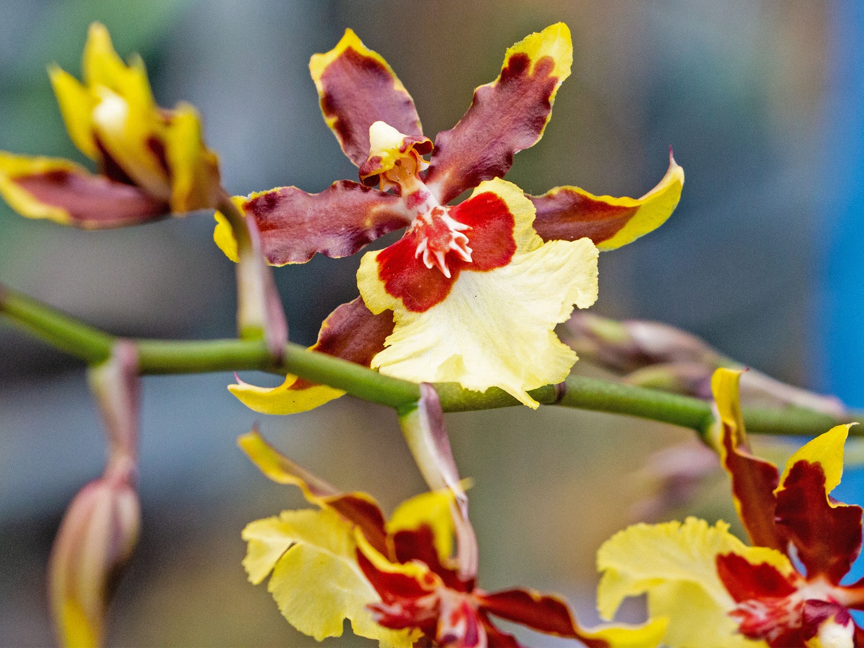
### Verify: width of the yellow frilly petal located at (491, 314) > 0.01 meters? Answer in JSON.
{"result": true}

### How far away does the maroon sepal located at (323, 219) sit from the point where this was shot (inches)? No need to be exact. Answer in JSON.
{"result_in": 5}

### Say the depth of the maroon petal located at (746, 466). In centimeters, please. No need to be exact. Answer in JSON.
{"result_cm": 14}

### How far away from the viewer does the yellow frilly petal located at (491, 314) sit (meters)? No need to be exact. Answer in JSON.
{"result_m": 0.14}

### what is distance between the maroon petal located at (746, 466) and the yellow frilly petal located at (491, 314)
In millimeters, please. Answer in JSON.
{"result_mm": 36}

